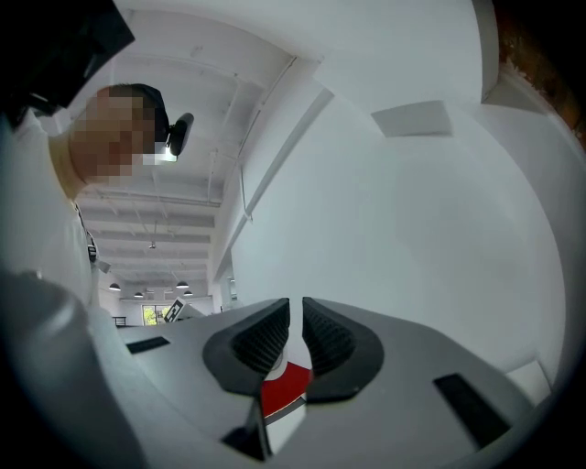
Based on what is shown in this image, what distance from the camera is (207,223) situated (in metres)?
3.527

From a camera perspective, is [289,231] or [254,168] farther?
[254,168]

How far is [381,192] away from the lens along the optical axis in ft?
1.478

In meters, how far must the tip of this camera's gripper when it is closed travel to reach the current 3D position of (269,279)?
1.037

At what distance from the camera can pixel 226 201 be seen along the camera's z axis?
2.332 m

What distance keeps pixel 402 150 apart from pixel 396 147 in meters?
0.025

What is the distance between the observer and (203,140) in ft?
5.386

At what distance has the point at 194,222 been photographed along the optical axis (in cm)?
333.2

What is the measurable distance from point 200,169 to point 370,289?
115.79 inches

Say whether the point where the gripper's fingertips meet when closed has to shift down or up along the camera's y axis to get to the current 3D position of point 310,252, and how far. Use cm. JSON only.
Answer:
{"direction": "down", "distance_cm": 5.7}

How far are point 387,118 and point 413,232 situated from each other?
378 millimetres

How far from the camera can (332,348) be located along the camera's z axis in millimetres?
67

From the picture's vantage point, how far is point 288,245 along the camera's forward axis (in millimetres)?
891

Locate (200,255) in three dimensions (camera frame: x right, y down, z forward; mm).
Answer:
(-3525, 891, 4647)

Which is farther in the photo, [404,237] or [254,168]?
[254,168]

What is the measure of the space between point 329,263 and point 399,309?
0.346 m

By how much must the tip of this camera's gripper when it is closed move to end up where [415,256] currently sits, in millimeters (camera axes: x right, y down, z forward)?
(390, 24, 244)

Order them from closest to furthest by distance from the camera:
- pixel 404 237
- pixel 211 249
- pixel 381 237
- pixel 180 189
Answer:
1. pixel 404 237
2. pixel 381 237
3. pixel 180 189
4. pixel 211 249

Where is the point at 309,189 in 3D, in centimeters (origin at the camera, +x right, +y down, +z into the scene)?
(8.7, -24.4, 76.8)

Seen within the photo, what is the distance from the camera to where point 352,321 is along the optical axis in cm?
6.8

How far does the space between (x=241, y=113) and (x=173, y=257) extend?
5.249 metres

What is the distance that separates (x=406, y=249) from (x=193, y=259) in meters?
5.998

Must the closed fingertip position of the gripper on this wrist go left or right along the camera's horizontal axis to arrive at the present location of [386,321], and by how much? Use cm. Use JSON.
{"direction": "right", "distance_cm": 6.0}

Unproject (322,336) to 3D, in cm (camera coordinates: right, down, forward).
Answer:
(1.9, 7.0, 7.8)

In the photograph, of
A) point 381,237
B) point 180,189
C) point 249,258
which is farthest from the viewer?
point 180,189

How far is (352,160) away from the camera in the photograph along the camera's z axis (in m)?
0.551

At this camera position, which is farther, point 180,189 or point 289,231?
point 180,189
